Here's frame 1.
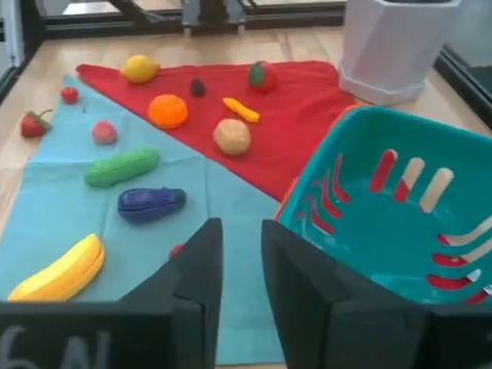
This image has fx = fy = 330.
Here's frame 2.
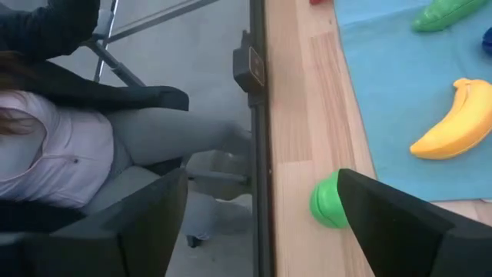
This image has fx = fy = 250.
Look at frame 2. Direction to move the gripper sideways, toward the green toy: right.
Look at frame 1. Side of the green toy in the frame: left.
